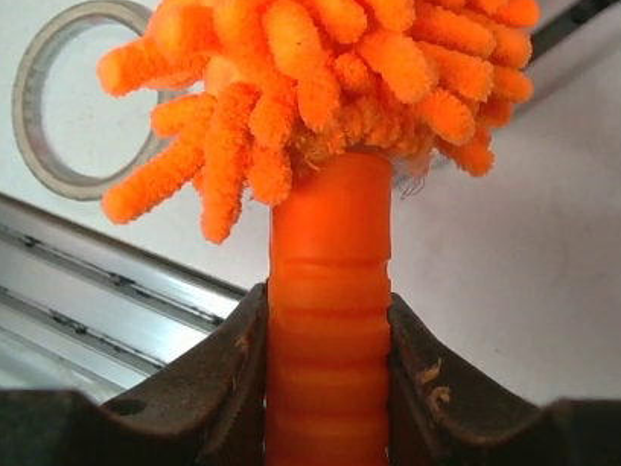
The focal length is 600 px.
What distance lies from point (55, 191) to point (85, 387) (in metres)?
0.094

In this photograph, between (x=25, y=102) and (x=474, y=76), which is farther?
(x=25, y=102)

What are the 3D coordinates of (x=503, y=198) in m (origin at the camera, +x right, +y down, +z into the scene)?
(0.073, -0.013, 0.226)

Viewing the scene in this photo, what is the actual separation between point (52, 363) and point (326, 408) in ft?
0.757

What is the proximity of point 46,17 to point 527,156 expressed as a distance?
0.241 m

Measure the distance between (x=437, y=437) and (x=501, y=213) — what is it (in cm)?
17.6

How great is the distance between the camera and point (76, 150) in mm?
296

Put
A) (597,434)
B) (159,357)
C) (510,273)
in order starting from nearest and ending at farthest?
(597,434) → (510,273) → (159,357)

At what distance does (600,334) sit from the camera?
21.4cm

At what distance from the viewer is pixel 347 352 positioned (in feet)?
0.363

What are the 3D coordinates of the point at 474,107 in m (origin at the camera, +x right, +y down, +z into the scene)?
(0.032, -0.024, 0.116)

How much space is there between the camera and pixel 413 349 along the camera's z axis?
102 millimetres

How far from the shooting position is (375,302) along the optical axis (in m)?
0.115

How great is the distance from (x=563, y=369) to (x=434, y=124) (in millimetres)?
147

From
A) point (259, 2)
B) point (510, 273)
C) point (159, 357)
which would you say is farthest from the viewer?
point (159, 357)

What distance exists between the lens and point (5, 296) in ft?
1.026

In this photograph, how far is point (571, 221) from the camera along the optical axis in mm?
217

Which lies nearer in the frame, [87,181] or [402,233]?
[402,233]

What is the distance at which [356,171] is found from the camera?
0.113 m

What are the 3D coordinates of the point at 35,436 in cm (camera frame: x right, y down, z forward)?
(-1.6, 1.2, 3.5)

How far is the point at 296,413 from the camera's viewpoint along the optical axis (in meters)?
0.109

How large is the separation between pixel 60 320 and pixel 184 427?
264 mm

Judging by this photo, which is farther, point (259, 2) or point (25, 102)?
point (25, 102)
